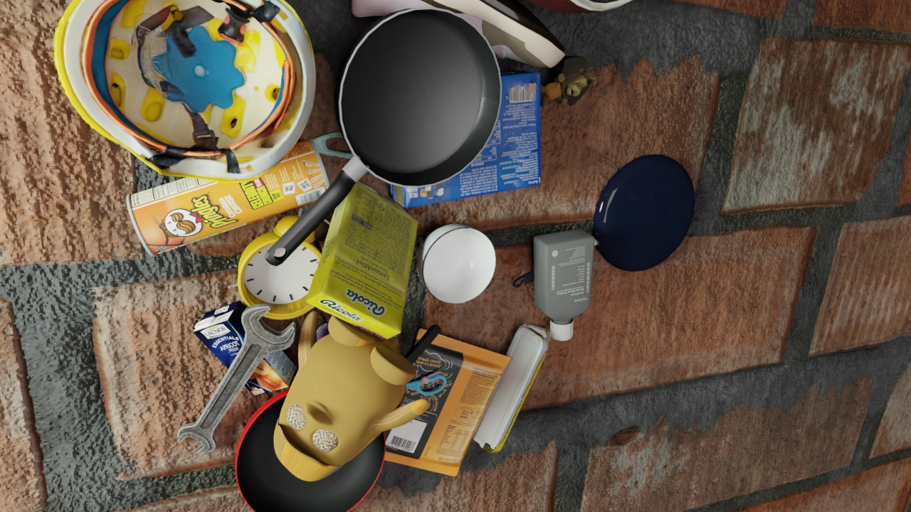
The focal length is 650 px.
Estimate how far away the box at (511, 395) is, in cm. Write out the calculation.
Opposite edges: (537, 326), (487, 451)
Physical size across the view ~ 21.6 cm
Size in pixels = sqrt((537 - 487)**2 + (451 - 326)**2) = 135 px
Depth = focal length * physical size / size in pixels = 650 * 21.6 / 135 = 104.0 cm
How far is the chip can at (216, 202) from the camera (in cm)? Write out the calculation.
Opposite edges: (130, 217), (341, 152)
Physical size across the view ~ 26.0 cm
Size in pixels = sqrt((341 - 130)**2 + (217 - 152)**2) = 221 px
Depth = focal length * physical size / size in pixels = 650 * 26.0 / 221 = 76.5 cm
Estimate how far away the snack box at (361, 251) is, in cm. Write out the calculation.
Opposite edges: (390, 200), (351, 324)
Physical size across the view ~ 16.7 cm
Size in pixels = sqrt((390 - 351)**2 + (324 - 200)**2) = 130 px
Depth = focal length * physical size / size in pixels = 650 * 16.7 / 130 = 83.5 cm
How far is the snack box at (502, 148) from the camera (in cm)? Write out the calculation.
Opposite edges: (389, 185), (537, 185)
Physical size across the view ~ 19.8 cm
Size in pixels = 537 - 389 = 148 px
Depth = focal length * physical size / size in pixels = 650 * 19.8 / 148 = 87.0 cm
